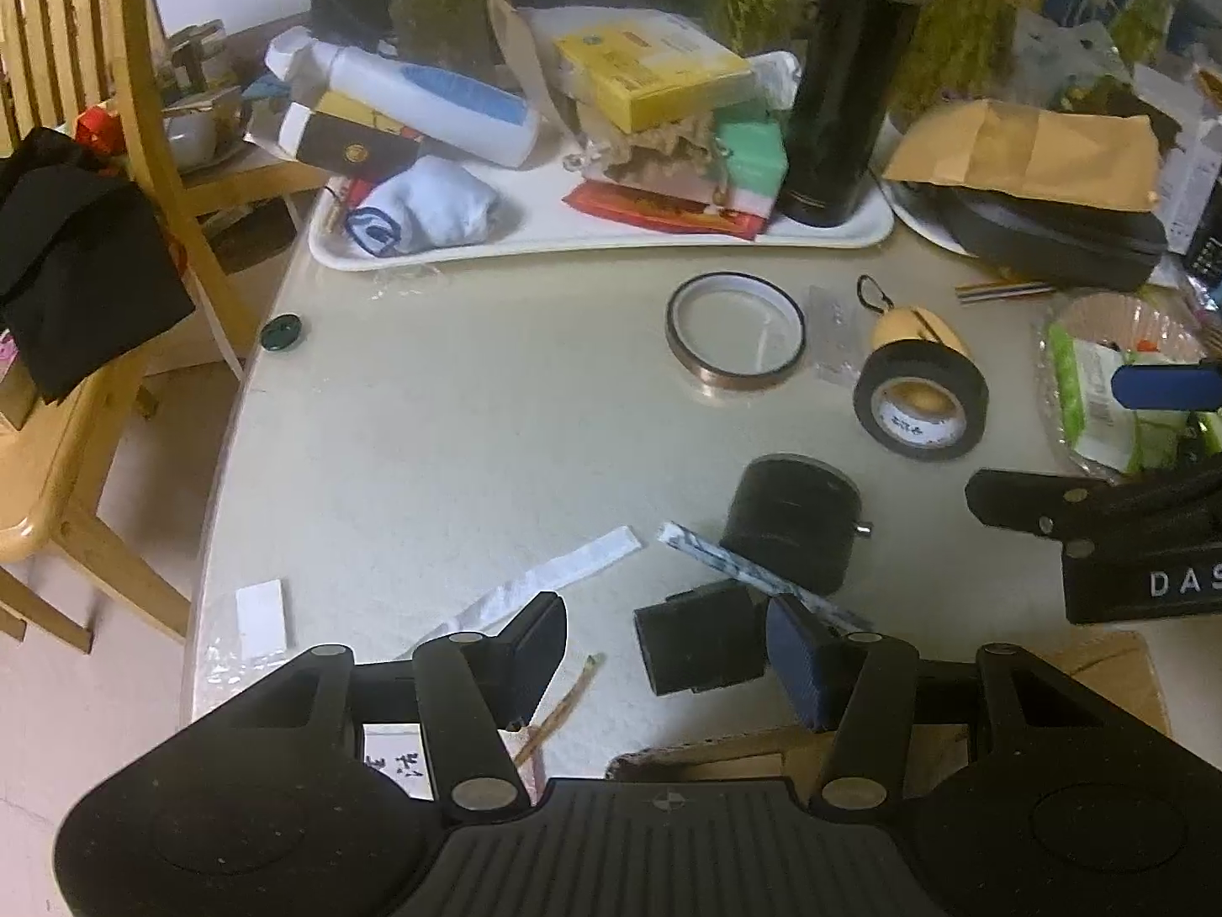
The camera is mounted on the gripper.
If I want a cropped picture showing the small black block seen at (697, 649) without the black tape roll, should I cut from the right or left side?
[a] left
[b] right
b

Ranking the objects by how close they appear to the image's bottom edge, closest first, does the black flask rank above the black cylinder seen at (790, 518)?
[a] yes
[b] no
b

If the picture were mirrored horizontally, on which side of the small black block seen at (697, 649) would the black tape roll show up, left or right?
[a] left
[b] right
a

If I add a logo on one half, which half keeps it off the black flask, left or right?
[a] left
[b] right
a

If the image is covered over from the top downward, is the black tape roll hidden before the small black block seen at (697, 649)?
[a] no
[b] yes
b

